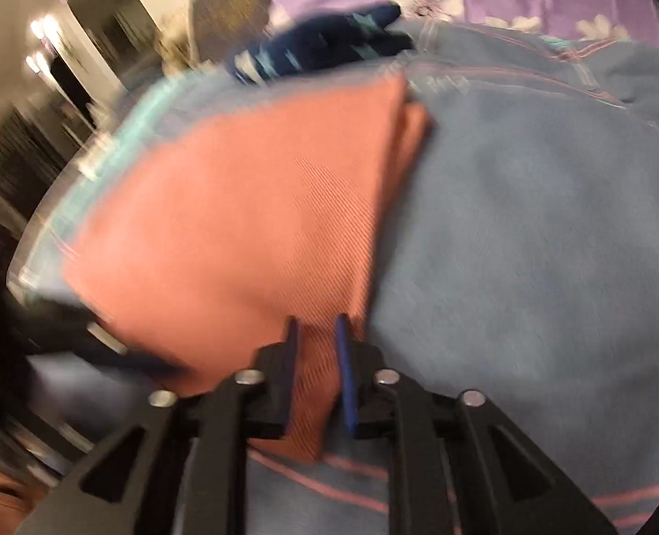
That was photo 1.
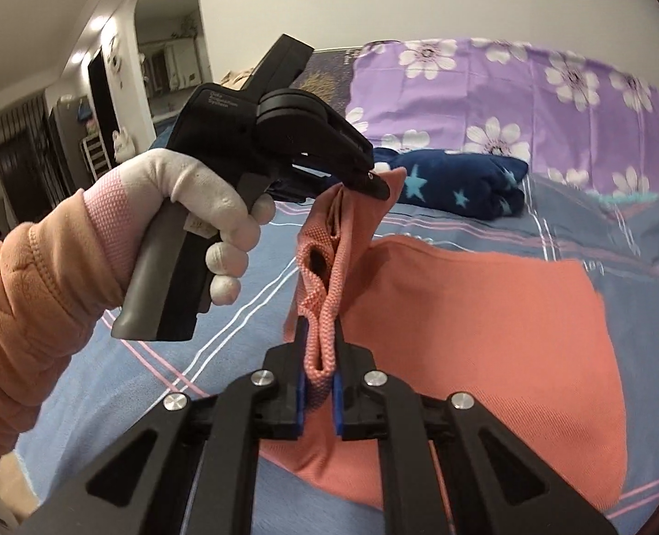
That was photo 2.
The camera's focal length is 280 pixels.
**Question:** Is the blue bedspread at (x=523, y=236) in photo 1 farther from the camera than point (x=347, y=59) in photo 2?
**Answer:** No.

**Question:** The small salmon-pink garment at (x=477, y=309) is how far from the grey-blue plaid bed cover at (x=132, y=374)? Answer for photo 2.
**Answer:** 341 mm.

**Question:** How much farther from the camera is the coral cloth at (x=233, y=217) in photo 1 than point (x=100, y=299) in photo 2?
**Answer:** 80 mm.

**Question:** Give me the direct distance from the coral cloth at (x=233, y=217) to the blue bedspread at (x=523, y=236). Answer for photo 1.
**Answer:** 171 mm.

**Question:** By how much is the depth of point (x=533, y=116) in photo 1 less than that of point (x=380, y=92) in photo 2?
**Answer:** 787 mm.

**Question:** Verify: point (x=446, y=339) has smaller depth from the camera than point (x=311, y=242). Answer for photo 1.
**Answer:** Yes.

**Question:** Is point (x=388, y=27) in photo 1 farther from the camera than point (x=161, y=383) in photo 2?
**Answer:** Yes.

